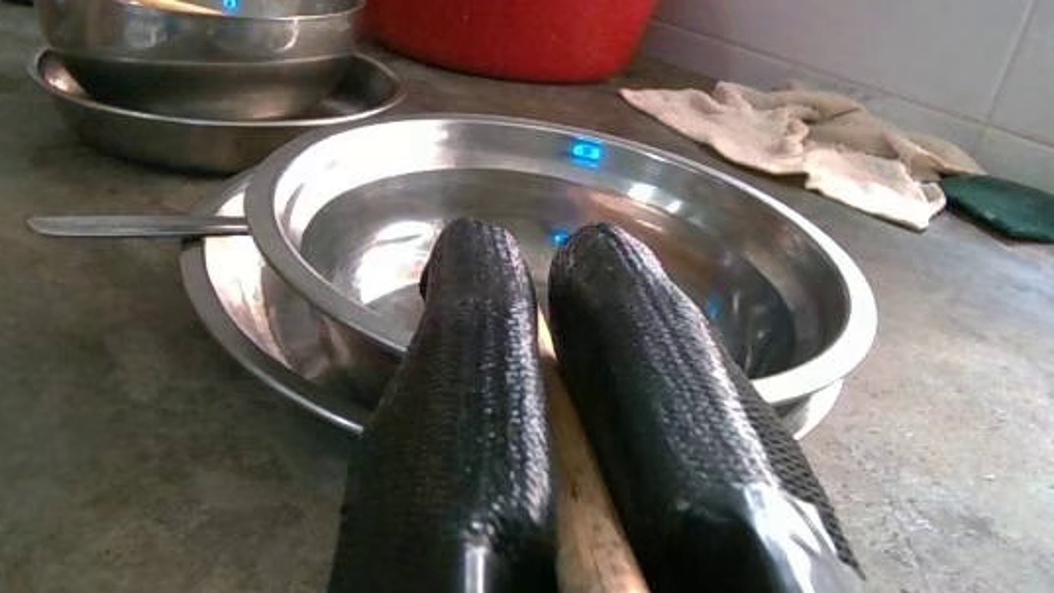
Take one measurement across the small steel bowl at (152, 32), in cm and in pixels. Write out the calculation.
True span: about 13.1 cm
Edges: (40, 22), (351, 51)
Span in pixels = sqrt((351 - 40)^2 + (51 - 22)^2) = 312 px
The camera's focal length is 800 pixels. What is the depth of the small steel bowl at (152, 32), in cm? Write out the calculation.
Distance = focal length * true span / span in pixels = 800 * 13.1 / 312 = 33.6 cm
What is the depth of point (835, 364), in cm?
17.3
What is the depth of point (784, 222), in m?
0.24
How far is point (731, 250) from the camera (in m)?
0.25
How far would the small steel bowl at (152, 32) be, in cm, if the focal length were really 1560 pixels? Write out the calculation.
Distance = focal length * true span / span in pixels = 1560 * 13.1 / 312 = 65.5 cm
